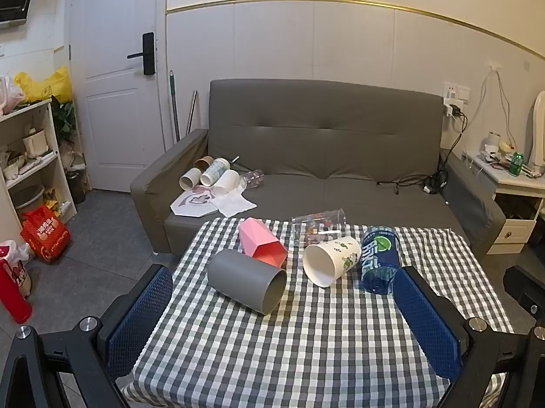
Numbering them 1 and 2 from the left in this photo, which gets number 1, the grey cup near (248, 282) or the white paper cup near (332, 260)?
Answer: the grey cup
Putting the blue cup near (377, 259) into the spot the grey cup near (248, 282) currently occupies means moving it which way in the image, right or left?
Answer: left
If I poke the blue cup near (377, 259) on its left side, will it slide toward the centre of the photo?
Answer: no
